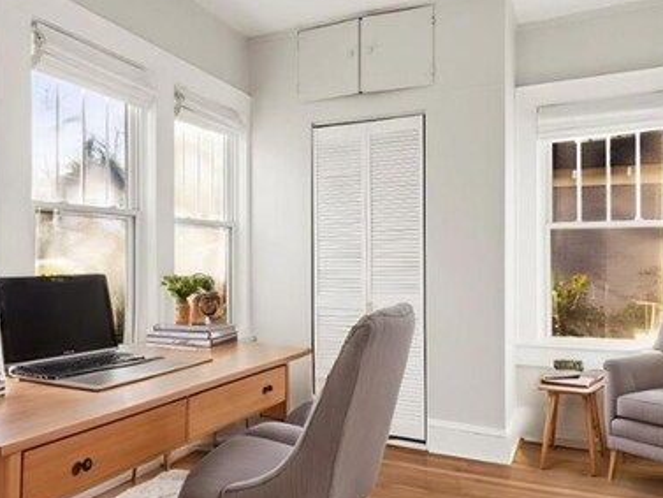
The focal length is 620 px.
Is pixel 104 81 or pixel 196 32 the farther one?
pixel 196 32

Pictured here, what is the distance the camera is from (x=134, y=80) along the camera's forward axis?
10.5 ft

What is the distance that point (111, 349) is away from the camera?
2.46m

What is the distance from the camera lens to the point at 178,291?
9.93 feet

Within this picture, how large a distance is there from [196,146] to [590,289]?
2.71 meters

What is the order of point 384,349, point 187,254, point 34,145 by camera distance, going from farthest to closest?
point 187,254, point 34,145, point 384,349

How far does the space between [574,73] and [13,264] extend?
353cm

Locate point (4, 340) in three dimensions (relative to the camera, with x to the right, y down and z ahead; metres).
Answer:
(-1.10, 0.31, 1.96)

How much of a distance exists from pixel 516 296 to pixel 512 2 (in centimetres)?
182

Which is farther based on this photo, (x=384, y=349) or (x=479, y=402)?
(x=479, y=402)

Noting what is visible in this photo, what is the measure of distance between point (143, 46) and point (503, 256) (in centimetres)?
234

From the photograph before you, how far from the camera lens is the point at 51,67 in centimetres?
270

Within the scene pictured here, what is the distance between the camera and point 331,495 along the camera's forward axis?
1.71 metres

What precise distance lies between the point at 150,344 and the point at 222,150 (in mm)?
1813

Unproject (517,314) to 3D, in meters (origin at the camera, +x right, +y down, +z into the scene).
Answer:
(1.21, 0.44, 4.25)

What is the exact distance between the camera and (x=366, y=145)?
13.5ft

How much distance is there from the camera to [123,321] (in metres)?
3.22

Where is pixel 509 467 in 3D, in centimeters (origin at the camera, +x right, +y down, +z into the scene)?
(100, 125, 362)

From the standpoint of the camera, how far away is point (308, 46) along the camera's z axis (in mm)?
4223

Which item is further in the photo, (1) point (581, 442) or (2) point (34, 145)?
(1) point (581, 442)

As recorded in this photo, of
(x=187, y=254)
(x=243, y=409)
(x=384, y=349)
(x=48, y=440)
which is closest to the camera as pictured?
(x=48, y=440)

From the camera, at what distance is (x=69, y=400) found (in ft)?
5.53

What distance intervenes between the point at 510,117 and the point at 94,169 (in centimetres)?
253
